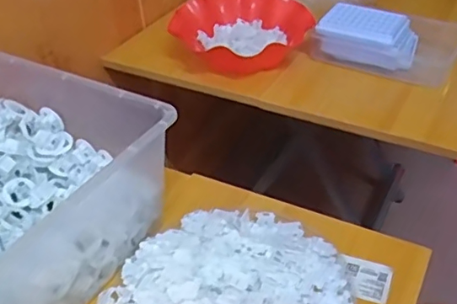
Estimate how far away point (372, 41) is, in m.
0.827
